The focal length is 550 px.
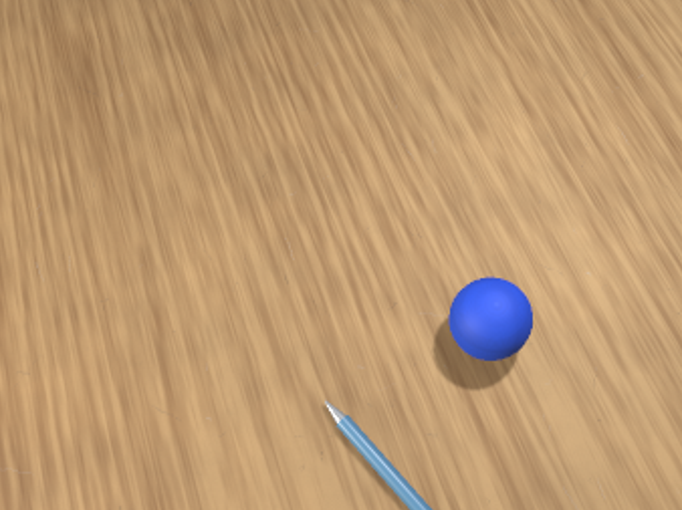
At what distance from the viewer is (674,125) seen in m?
0.44

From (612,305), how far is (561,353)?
0.183ft

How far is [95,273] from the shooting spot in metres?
0.45

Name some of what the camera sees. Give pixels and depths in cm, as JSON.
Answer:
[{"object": "ball", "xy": [491, 319], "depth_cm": 33.3}, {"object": "pen", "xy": [388, 472], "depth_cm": 34.3}]

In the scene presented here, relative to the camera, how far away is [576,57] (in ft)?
1.59

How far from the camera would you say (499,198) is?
432 millimetres

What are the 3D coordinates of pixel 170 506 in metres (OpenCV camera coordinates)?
(-0.106, 0.162, 0.364)

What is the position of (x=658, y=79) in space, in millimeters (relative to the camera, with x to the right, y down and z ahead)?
(282, -156, 465)

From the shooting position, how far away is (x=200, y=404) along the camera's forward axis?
391 millimetres

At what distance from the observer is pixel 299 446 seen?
1.210ft

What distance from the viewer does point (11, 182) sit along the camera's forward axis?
19.30 inches

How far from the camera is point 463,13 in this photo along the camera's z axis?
0.52 meters
